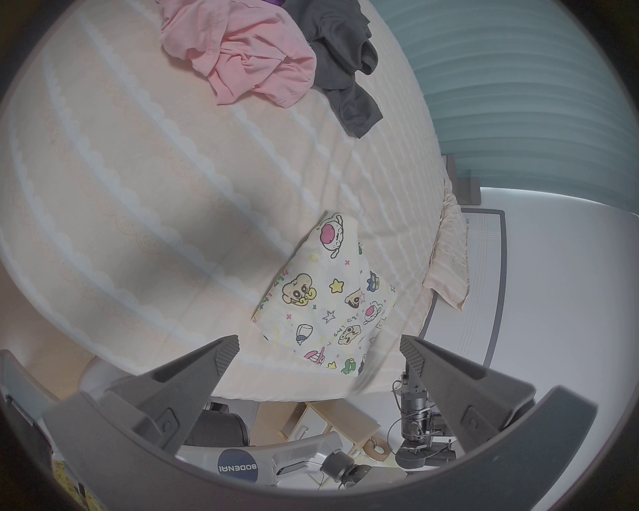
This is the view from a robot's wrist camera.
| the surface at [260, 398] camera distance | 227 millimetres |
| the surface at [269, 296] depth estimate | 207 millimetres |
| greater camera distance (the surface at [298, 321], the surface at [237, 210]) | the surface at [298, 321] |
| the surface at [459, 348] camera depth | 735 millimetres |
